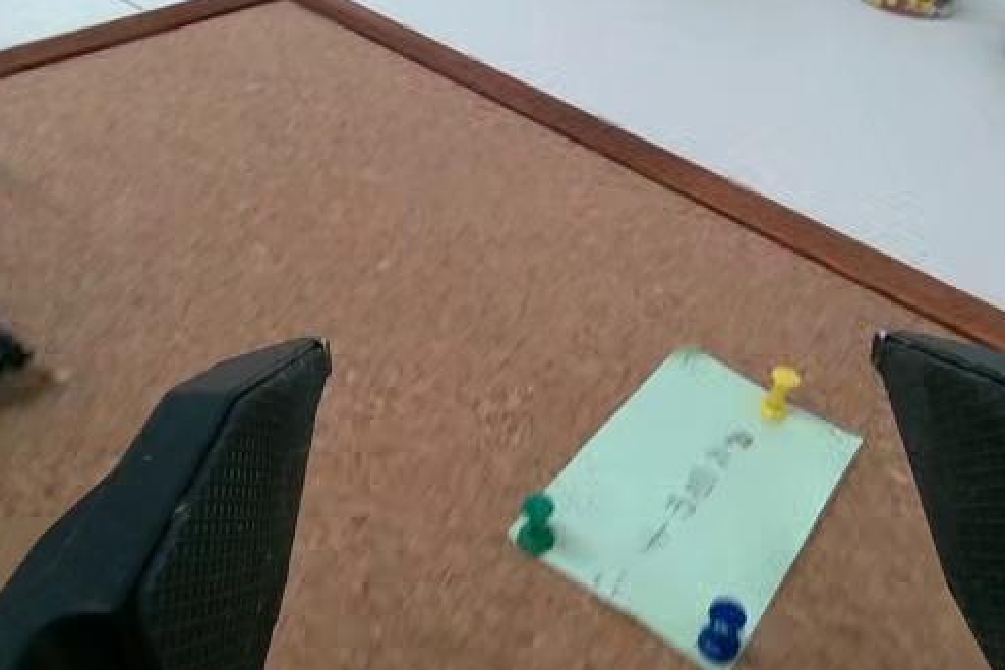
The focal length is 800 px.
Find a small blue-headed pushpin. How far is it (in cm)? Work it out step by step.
Pixel: (721, 636)
Edge pixels: (711, 661), (734, 602)
Size in the image = √((734 − 711)² + (661 − 602)²) = 63 px
Real size ≈ 1.2 cm
Distance from the camera = focal length × real size ÷ size in the image = 800 × 1.2 ÷ 63 = 15.2 cm
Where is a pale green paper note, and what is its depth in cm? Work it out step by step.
Pixel: (688, 504)
Edge pixels: (586, 444), (792, 561)
Size in the image = √((792 − 586)² + (561 − 444)²) = 237 px
Real size ≈ 5.0 cm
Distance from the camera = focal length × real size ÷ size in the image = 800 × 5.0 ÷ 237 = 16.9 cm
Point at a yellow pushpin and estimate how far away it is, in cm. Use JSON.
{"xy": [784, 375], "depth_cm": 19.3}
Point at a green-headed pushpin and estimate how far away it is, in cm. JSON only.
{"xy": [536, 538], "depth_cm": 16.3}
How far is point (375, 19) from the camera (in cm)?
35.3
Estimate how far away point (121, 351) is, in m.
0.195
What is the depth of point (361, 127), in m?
0.286
